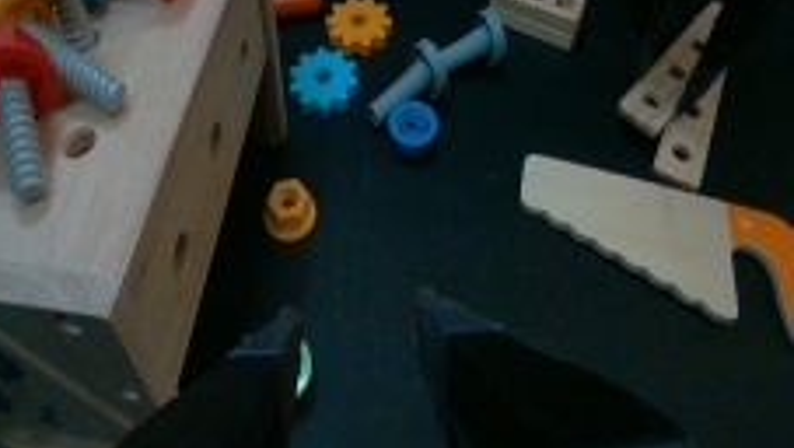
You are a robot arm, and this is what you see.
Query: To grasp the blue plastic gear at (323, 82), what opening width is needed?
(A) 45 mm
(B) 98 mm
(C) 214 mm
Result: (A)
